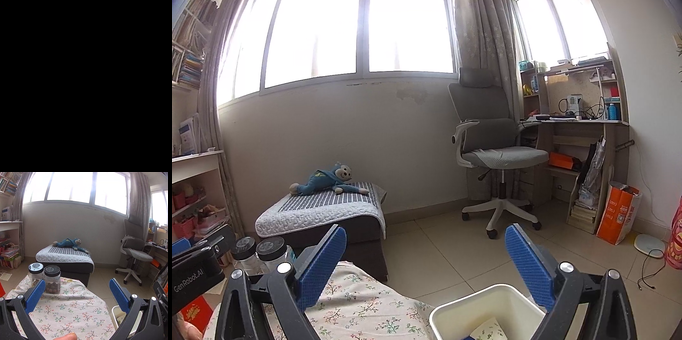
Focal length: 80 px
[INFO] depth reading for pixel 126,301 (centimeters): 7
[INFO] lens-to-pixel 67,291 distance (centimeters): 47
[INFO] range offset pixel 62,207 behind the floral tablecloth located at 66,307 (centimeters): 71
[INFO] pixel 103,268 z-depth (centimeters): 148
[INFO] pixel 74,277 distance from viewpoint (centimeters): 76
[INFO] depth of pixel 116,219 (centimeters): 125
